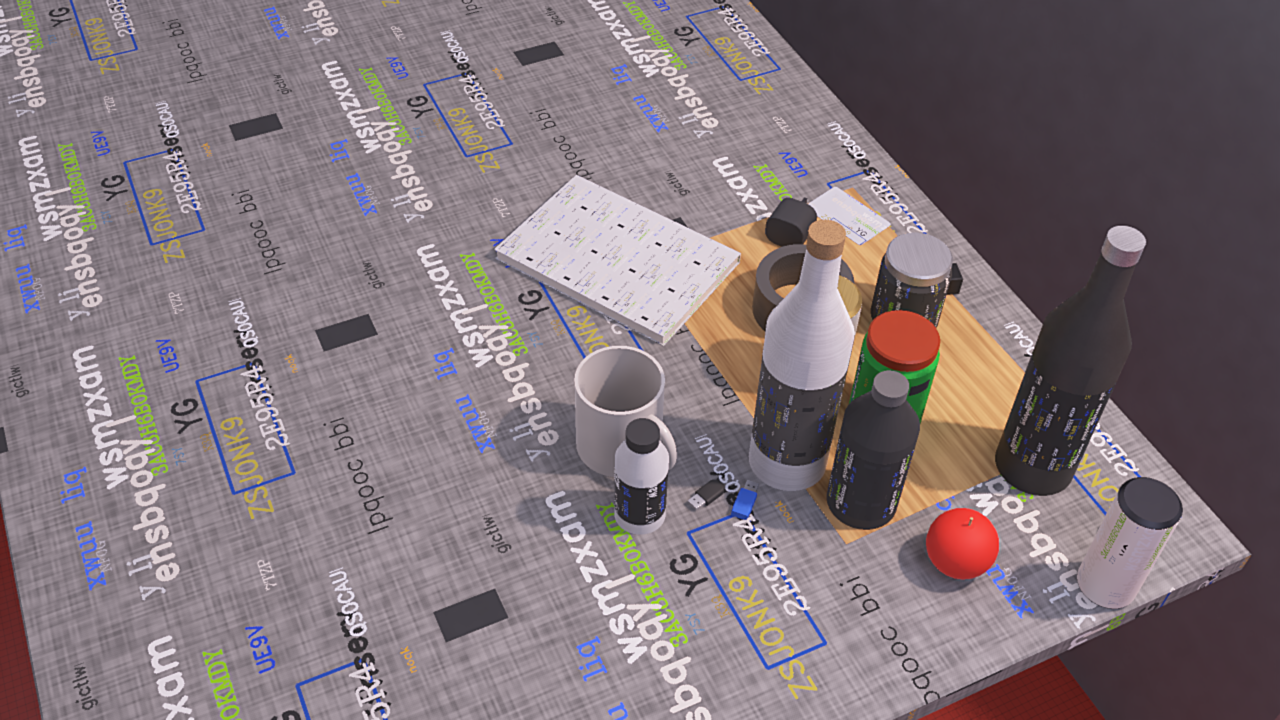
Question: Please give distance of the surface at x=577, y=412 from the plug at pixel x=790, y=222. Answer in cm. Roughly is fine. Spell it out.
Answer: Thirty-seven centimetres

Question: Which one is deeper in the image, the surface at x=832, y=302 or the mug at pixel x=616, y=391?
Answer: The mug at pixel x=616, y=391

Question: how far between the book at pixel x=619, y=258 and the mug at pixel x=616, y=391
Answer in cm. Roughly is fine. Spell it out.
Answer: Twenty centimetres

Question: What's the range from the camera to the plug at pixel x=790, y=222 (cm)? Roughly is fine. Spell it out.
Answer: One hundred forty-five centimetres

Question: Check the photo: how much farther is the surface at x=1168, y=457 than the surface at x=644, y=476 (cm)? Roughly is fine. Spell it out.
Answer: Sixty-three centimetres

Question: How much distance lies between the surface at x=782, y=129 and the surface at x=832, y=302, point to point (cm)? Roughly is fine. Spell it out.
Answer: Fifty-seven centimetres

